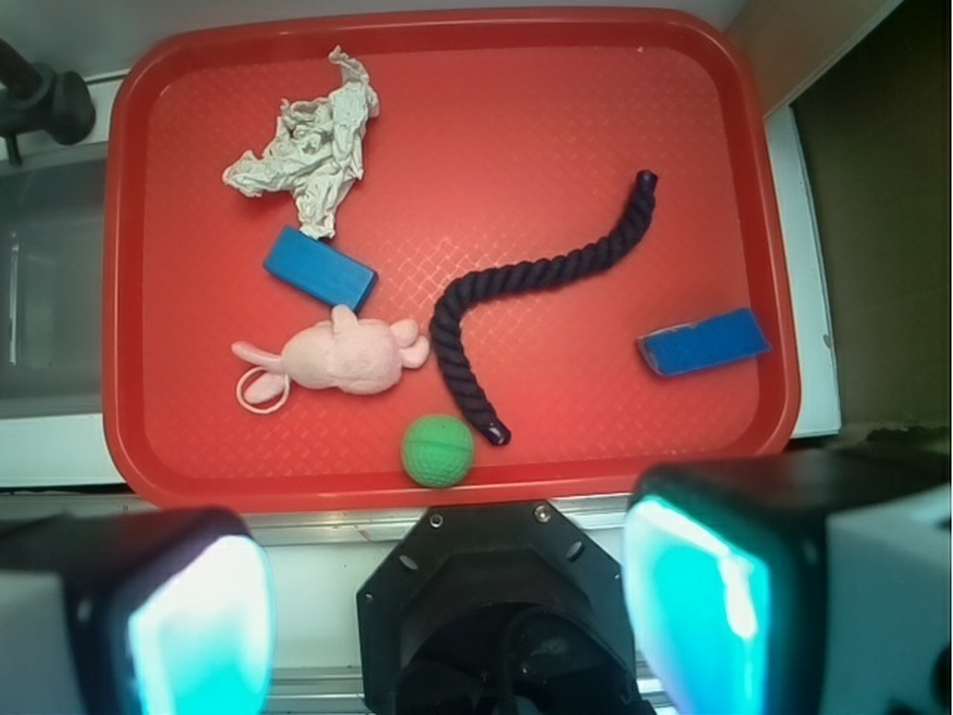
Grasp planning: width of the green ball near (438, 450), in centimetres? around 3.7 cm
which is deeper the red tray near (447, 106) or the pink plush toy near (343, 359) the red tray
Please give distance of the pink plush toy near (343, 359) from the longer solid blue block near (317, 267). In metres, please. around 0.059 m
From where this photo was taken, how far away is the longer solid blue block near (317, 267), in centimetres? around 27.3 cm
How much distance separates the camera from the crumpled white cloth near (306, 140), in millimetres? around 272 mm
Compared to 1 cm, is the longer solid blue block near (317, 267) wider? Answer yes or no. yes
